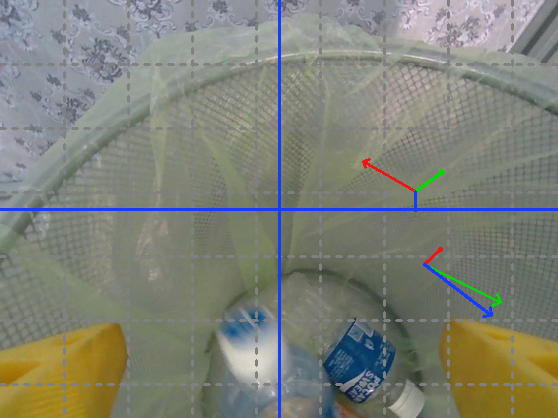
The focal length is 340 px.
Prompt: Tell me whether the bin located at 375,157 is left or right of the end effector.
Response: Right

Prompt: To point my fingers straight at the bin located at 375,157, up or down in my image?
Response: Up

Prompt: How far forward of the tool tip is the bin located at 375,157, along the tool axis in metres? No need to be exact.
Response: 0.12 meters

